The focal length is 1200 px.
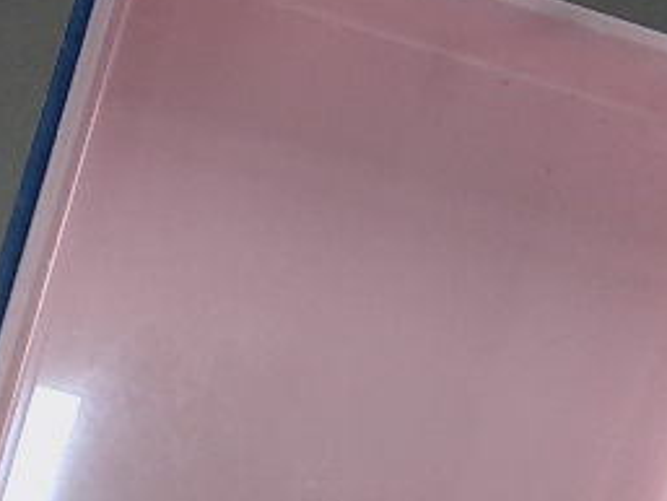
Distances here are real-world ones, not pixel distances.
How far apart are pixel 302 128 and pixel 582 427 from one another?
0.449 ft

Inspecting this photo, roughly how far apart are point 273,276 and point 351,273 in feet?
0.08

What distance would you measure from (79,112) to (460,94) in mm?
154

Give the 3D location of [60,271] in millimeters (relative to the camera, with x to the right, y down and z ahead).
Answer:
(-83, 7, 360)

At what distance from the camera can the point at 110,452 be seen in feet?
1.23

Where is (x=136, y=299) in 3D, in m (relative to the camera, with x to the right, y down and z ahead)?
(-0.061, 0.015, 0.367)

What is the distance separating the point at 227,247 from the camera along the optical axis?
0.37 meters

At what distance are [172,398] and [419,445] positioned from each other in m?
0.08

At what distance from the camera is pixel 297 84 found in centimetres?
36.6

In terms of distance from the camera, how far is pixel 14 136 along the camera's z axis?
352 mm

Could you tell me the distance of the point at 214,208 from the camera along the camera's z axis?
367mm

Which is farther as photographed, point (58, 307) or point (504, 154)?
point (504, 154)

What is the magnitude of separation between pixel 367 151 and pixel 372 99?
16mm

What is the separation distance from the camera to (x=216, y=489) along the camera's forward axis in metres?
0.38

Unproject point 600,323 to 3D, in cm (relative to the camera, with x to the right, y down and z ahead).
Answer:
(8.6, 2.3, 40.3)

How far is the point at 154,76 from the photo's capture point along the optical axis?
35.6 centimetres

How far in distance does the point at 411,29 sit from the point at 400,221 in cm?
6.1

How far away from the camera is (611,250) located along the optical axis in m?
0.40

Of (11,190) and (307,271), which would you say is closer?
(11,190)

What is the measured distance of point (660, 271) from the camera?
15.92 inches

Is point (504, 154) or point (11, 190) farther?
point (504, 154)
